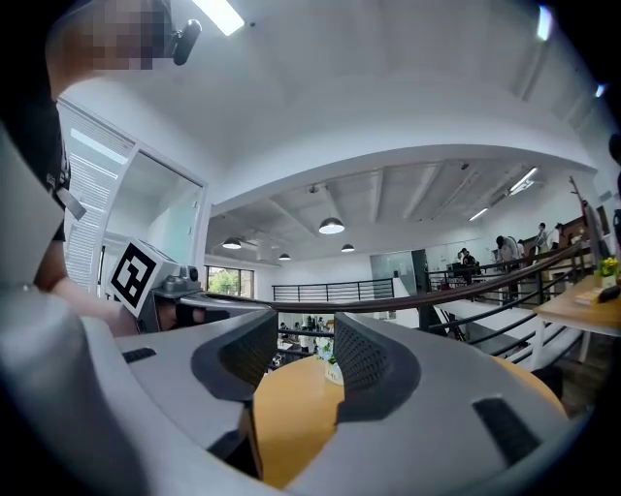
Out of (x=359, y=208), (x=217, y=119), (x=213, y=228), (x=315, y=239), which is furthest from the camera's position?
(x=315, y=239)

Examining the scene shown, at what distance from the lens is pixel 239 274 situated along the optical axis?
653.9 centimetres

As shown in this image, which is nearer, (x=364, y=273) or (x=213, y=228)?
(x=213, y=228)

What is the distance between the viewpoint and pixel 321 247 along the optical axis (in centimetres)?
700.2

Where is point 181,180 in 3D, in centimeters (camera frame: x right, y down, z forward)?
(-144.4, -69.3, 126.8)

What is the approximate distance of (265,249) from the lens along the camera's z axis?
5.139 metres

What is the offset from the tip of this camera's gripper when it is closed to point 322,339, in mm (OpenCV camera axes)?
(56, 326, 399)

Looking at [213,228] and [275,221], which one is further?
[275,221]

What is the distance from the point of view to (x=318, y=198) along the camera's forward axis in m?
4.331

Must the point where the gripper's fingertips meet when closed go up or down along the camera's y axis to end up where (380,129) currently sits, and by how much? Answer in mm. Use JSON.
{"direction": "up", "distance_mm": 1125}

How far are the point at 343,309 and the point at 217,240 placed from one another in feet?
15.987

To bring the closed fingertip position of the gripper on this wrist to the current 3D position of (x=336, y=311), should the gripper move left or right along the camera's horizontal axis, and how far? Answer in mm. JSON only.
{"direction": "right", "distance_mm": 193}

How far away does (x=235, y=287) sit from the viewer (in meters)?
6.298

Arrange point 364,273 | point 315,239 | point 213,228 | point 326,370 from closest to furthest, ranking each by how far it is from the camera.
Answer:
1. point 326,370
2. point 213,228
3. point 364,273
4. point 315,239

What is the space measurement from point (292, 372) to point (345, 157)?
1.516 m

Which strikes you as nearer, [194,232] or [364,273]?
[194,232]

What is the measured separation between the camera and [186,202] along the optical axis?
1.367m

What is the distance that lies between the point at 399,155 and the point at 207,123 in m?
2.414

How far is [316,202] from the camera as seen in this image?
4.580 metres

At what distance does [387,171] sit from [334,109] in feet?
8.543

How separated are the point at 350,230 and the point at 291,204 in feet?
10.989

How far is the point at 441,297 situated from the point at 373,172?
11.490 feet

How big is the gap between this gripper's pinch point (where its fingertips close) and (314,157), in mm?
1457

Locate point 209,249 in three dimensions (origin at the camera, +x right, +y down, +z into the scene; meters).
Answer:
(-3.275, 0.243, 4.213)

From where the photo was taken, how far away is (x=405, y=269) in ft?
20.413

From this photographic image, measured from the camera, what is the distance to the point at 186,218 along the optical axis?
4.479ft

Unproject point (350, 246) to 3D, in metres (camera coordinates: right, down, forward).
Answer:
(1.618, 0.181, 5.704)
